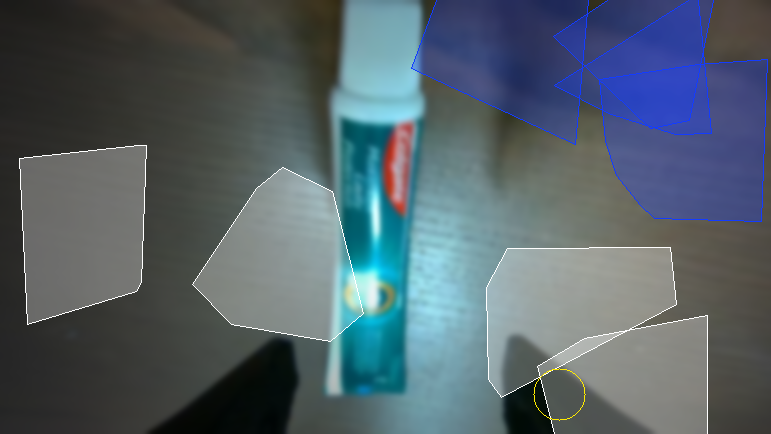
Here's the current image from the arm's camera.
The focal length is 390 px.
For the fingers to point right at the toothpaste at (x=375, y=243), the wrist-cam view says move up.
